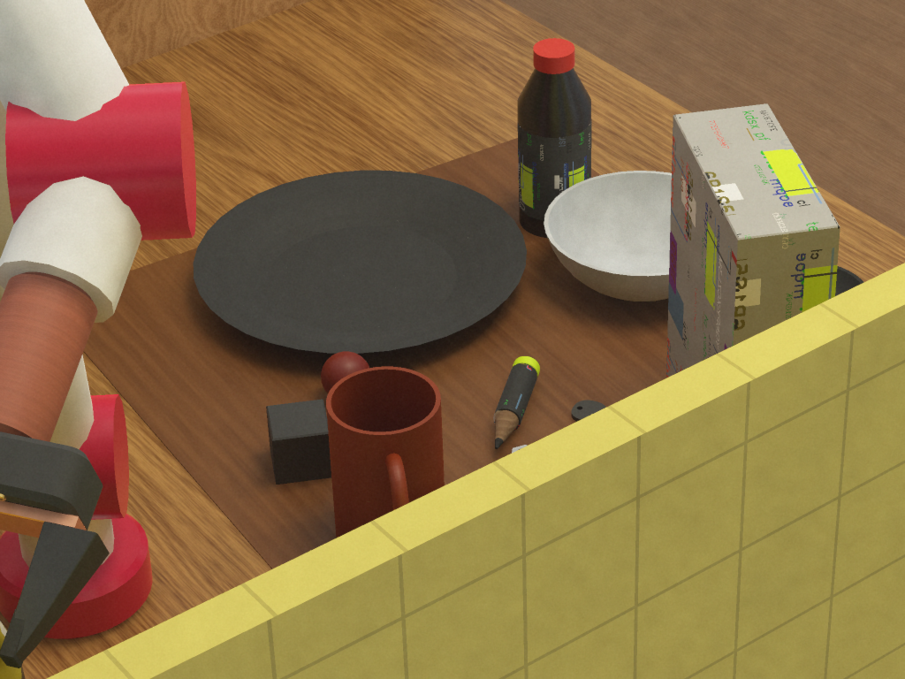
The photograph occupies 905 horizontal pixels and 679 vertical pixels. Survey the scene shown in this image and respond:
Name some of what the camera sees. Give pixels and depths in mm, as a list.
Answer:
- bowl (615, 233): 1793 mm
- bottle (551, 132): 1757 mm

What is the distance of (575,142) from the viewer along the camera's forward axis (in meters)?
1.766

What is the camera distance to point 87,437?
140.6 cm

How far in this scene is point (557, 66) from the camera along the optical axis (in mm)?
1739

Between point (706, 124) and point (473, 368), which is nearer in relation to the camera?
point (706, 124)

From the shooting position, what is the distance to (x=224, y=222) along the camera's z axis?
180.2 cm

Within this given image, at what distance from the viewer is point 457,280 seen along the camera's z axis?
1.759 m

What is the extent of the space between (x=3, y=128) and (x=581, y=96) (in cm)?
63.0

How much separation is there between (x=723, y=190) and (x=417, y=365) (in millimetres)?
319

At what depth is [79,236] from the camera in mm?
1087

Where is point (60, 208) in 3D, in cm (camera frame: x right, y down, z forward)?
(-17.6, -5.9, 109.2)

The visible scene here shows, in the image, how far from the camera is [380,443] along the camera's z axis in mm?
1454

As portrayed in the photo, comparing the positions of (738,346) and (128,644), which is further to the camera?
(738,346)

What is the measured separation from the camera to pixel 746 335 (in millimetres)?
1442

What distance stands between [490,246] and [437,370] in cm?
14.1

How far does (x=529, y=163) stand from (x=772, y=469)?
898mm

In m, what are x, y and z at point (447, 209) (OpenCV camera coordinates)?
(-0.004, -0.098, 1.821)

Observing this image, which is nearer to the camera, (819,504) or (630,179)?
(819,504)
